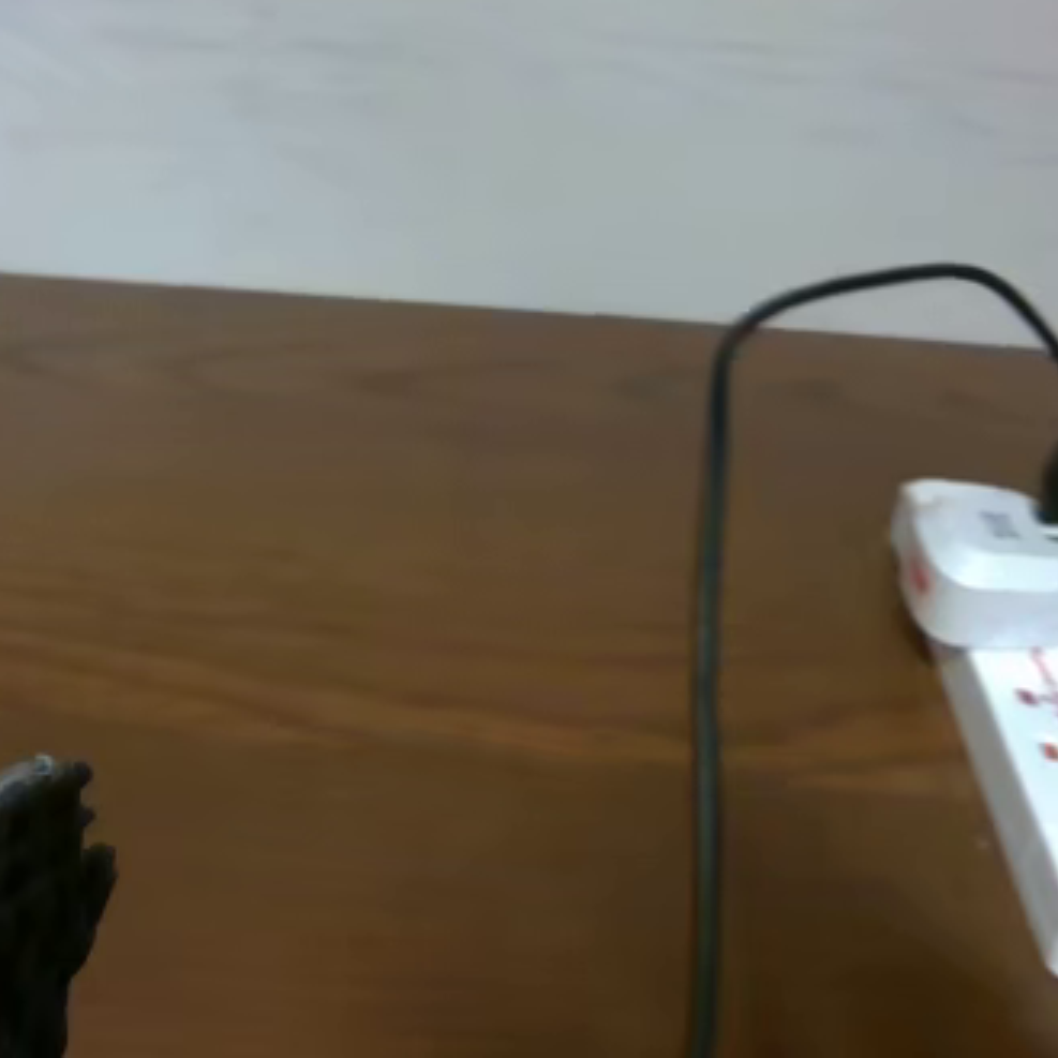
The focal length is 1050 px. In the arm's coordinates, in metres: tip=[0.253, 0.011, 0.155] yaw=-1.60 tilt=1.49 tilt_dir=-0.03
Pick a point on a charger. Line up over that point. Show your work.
Charger: at (702, 641)
Going straight down, the gripper lands: below the image
Error right in the image ~ 0.045 m
Error up in the image ~ 0.231 m
Image right, in the arm's axes = (cos(yaw), sin(yaw)) = (cos(-1.60), sin(-1.60)) = (-0.029, -1.000)
Image up, in the arm's axes = (-sin(yaw), cos(yaw)) = (1.000, -0.029)
Move = error right * image right + error up * image up = 0.045 * (-0.029, -1.000) + 0.231 * (1.000, -0.029) = (0.230, -0.052) m
New position = tip + move = (0.253, 0.011) + (0.230, -0.052) = (0.483, -0.041) m
Distance to move = sqrt(0.230**2 + (-0.052)**2) = 0.236 m
Lined up before moving (within 0.02 m)? 0.236 >= 0.02, so no
